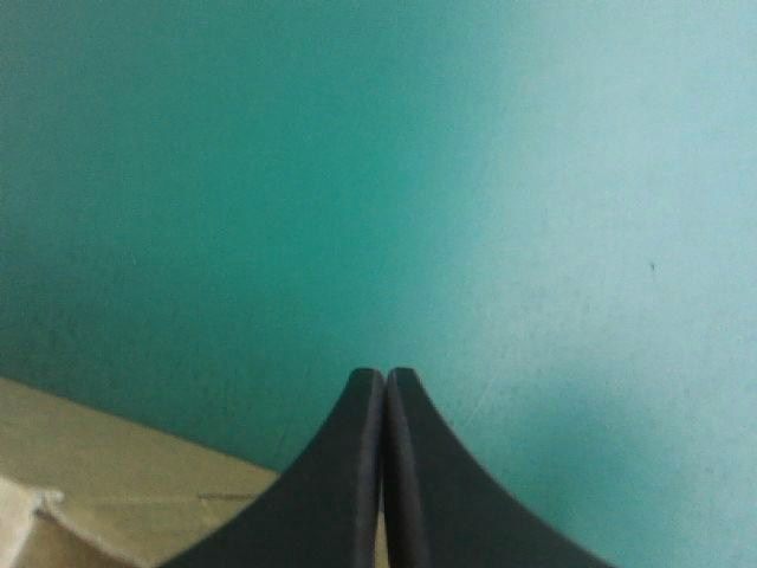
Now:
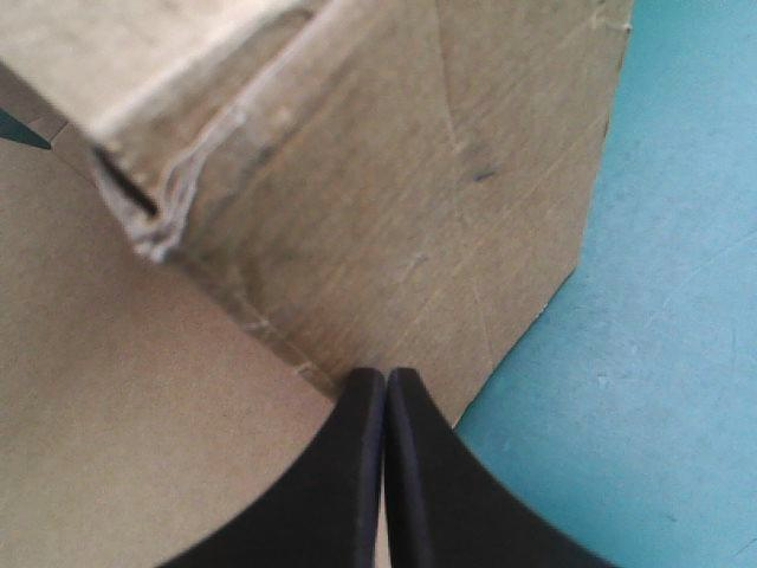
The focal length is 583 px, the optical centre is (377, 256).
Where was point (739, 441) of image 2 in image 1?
out of view
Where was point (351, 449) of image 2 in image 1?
on the gripper
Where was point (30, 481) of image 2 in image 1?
out of view
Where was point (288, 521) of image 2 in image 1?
on the gripper
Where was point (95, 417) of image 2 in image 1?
out of view
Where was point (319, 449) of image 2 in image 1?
on the gripper
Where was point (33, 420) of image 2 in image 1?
out of view
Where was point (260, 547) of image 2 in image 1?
on the gripper
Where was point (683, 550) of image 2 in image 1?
out of view
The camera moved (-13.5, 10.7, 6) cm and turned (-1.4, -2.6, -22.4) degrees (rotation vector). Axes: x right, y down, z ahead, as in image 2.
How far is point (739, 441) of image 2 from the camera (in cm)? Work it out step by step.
In image 1: out of view, so can't triangulate
Depth by eye: about 19.9 cm
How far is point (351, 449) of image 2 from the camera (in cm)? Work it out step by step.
In image 1: it moves with the camera, so can't triangulate
Depth by eye: about 8.6 cm
